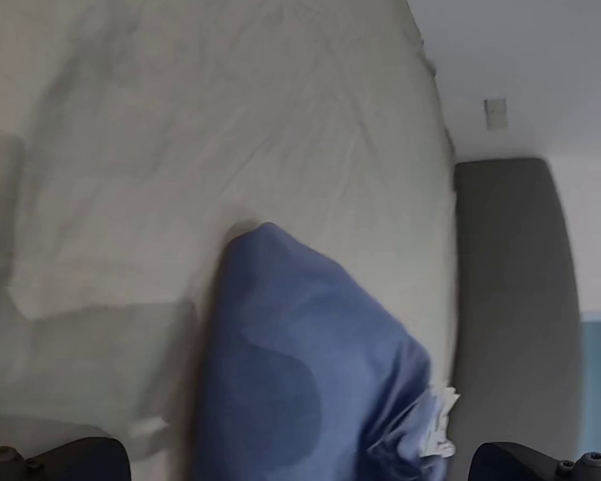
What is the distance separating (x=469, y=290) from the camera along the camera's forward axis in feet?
3.532

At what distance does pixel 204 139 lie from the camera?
13.4 cm

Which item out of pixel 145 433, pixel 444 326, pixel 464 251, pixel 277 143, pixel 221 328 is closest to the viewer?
pixel 145 433

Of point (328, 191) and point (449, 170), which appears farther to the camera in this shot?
point (449, 170)

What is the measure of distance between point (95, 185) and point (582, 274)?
1.447 m

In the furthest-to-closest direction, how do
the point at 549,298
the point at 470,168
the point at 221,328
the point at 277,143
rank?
the point at 470,168 > the point at 549,298 > the point at 277,143 > the point at 221,328

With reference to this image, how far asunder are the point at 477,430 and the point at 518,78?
138.3 centimetres

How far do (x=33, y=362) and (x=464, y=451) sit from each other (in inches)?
43.32

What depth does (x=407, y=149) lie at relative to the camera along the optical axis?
502 millimetres

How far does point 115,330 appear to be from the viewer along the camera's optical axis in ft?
0.300

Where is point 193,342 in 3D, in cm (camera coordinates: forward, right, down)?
(12.0, -4.4, 4.1)

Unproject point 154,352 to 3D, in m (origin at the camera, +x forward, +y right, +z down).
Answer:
(0.103, -0.054, 0.040)

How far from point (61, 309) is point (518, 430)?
1126 millimetres

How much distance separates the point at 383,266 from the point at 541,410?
0.905m

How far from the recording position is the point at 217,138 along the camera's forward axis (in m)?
0.141

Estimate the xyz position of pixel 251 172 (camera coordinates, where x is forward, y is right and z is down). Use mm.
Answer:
(160, -25, -35)

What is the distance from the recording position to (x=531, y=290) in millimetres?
944

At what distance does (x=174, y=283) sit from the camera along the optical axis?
0.377 feet

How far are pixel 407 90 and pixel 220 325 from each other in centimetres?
62.4

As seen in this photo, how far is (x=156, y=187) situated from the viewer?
11.1cm

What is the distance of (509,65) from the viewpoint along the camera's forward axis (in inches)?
40.13

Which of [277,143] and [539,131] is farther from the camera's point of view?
[539,131]

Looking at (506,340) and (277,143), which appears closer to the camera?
(277,143)
